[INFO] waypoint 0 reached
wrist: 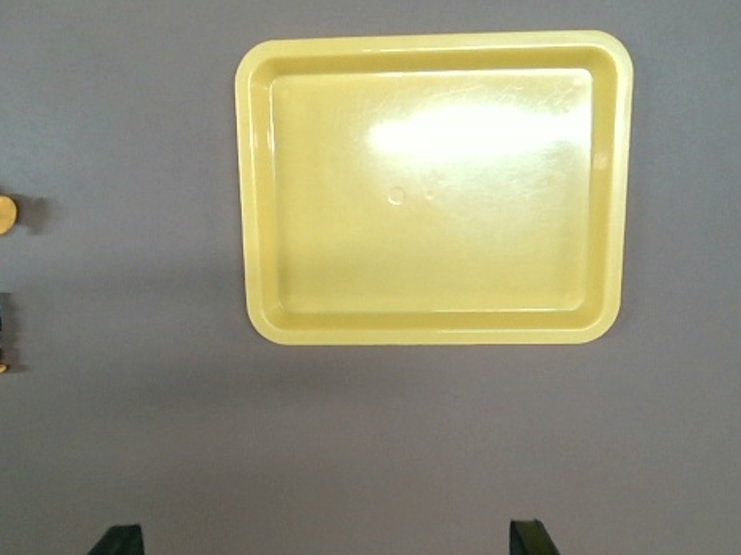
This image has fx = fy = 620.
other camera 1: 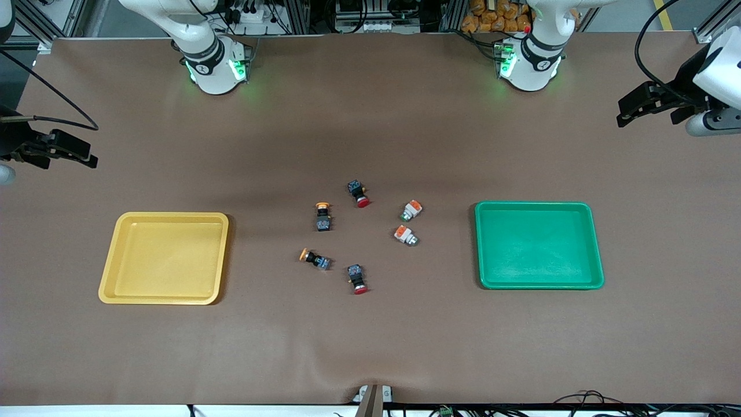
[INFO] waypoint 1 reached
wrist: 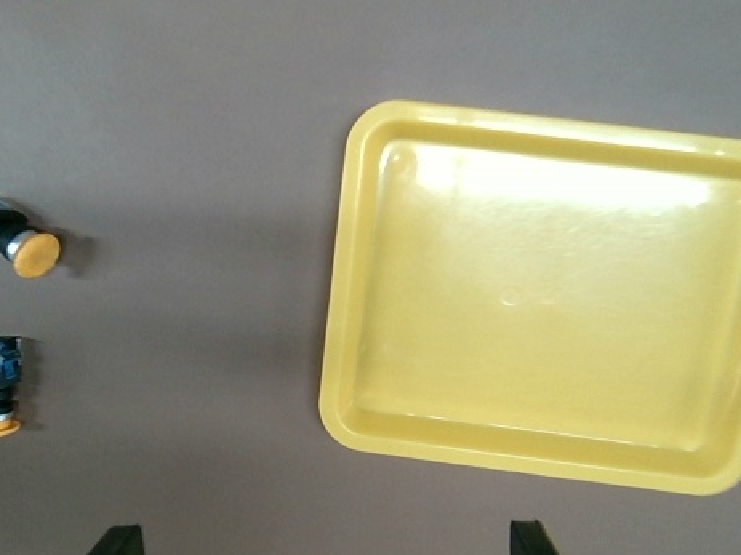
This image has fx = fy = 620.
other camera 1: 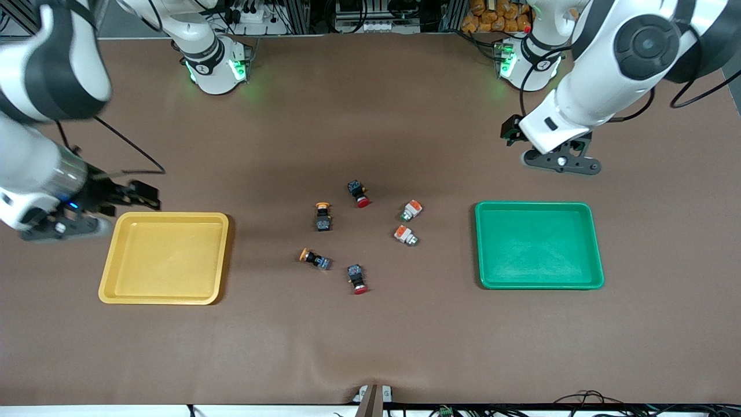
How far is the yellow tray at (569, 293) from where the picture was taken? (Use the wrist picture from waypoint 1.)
47.5cm.
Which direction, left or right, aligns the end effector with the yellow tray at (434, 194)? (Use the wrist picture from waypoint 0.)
Right.
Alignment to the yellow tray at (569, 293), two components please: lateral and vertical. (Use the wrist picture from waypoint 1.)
Right 16.8cm and up 3.4cm.
